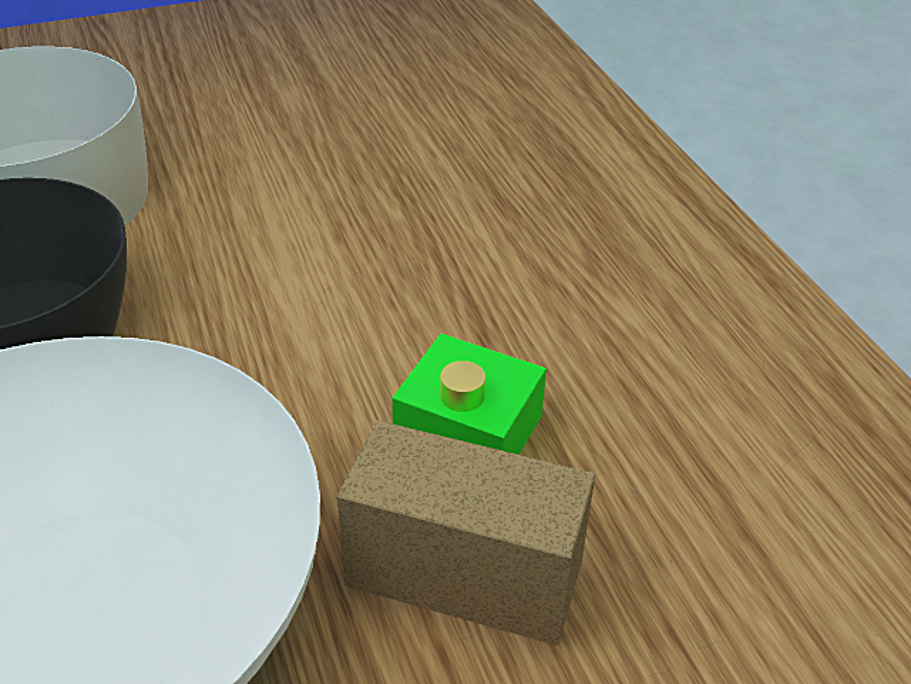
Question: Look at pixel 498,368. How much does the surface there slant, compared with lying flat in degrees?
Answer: 0

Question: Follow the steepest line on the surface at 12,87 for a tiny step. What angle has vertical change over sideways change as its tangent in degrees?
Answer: 87

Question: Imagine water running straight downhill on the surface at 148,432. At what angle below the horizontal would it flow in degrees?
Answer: 41

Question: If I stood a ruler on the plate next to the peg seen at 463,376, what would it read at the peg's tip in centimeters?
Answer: 1.6

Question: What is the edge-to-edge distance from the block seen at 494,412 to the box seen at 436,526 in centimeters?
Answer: 3.7

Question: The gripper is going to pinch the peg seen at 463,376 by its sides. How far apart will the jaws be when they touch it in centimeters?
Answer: 2.5

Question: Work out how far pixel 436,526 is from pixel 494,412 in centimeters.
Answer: 11.1

